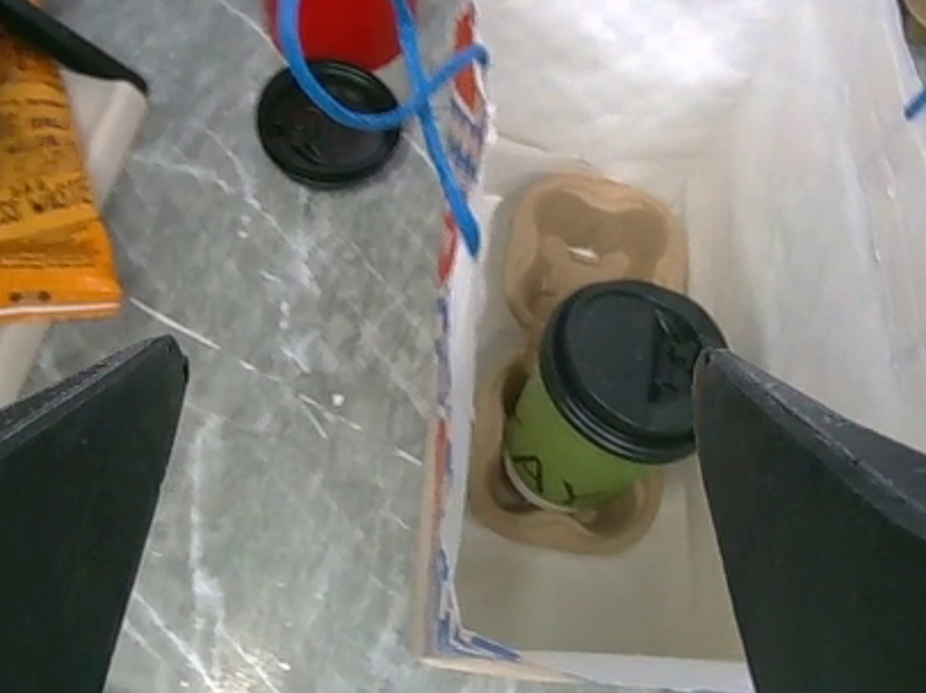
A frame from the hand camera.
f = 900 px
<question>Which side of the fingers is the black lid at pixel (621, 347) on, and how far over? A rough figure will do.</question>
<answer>right: 71 millimeters</answer>
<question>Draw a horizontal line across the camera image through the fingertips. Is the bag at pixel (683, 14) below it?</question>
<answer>no</answer>
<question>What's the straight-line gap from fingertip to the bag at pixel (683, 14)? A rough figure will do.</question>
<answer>315 millimeters</answer>
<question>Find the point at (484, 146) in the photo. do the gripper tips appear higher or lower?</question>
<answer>lower</answer>
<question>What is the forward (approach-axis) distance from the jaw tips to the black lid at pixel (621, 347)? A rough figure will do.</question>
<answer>142 millimeters</answer>
